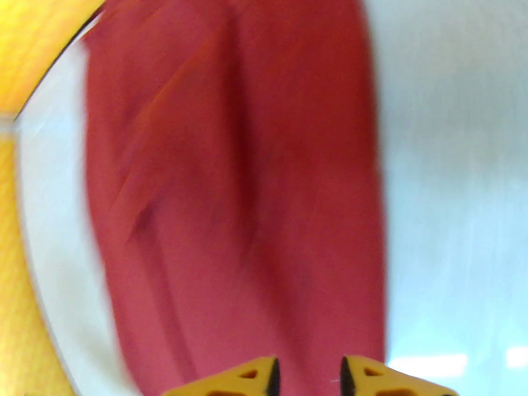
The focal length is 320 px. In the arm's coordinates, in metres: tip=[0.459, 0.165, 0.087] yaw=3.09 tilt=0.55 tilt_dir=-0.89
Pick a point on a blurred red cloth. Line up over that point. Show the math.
Blurred red cloth: pixel (242, 179)
Where the gripper would land: (362, 280)
Offset right in the image ~ -0.071 m
Offset up in the image ~ 0.054 m
Image right, in the arm's axes = (cos(yaw), sin(yaw)) = (cos(3.09), sin(3.09)) = (-0.999, 0.052)
Image up, in the arm's axes = (-sin(yaw), cos(yaw)) = (-0.052, -0.999)
Move = offset right * image right + offset up * image up = -0.071 * (-0.999, 0.052) + 0.054 * (-0.052, -0.999) = (0.068, -0.058) m
Goal = tip + move = (0.459, 0.165) + (0.068, -0.058) = (0.527, 0.107) m
Length of the move = sqrt(0.068**2 + (-0.058)**2) = 0.089 m
Lined up before the move (within 0.02 m)? 0.089 >= 0.02, so no
